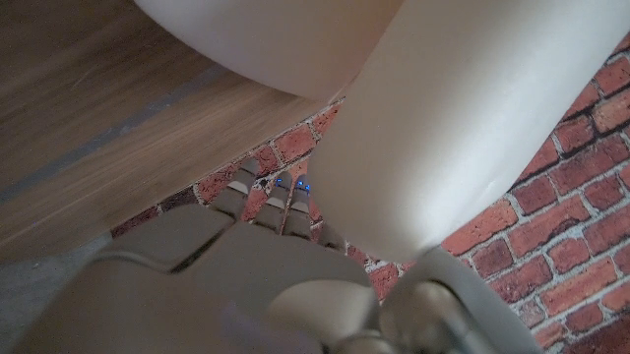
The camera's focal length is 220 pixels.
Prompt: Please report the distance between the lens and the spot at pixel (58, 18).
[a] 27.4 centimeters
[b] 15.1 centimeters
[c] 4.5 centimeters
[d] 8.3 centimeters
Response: [b] 15.1 centimeters

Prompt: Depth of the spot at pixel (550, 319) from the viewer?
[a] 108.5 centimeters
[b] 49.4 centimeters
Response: [b] 49.4 centimeters

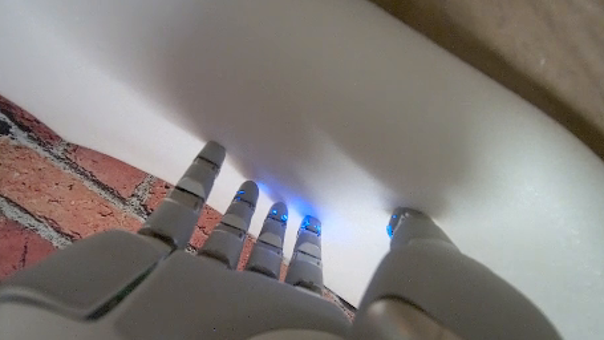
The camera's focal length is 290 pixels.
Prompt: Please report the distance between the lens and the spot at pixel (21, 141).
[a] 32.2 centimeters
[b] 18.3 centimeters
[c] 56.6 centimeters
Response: [a] 32.2 centimeters

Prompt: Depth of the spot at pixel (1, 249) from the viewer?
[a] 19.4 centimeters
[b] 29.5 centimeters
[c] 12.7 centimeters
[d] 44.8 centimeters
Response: [b] 29.5 centimeters

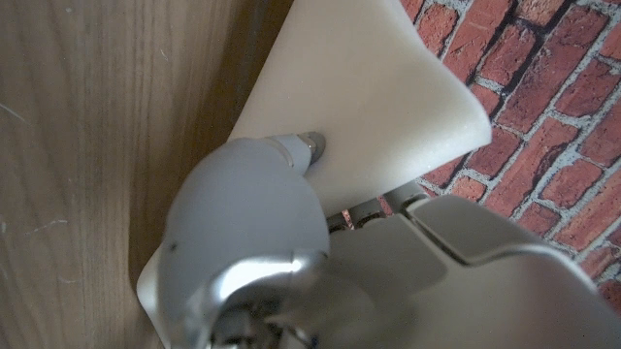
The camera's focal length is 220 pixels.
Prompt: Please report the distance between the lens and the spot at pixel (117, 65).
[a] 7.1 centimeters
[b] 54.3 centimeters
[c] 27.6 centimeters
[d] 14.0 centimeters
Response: [d] 14.0 centimeters

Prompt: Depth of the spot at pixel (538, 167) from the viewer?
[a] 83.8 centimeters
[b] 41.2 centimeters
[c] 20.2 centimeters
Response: [b] 41.2 centimeters

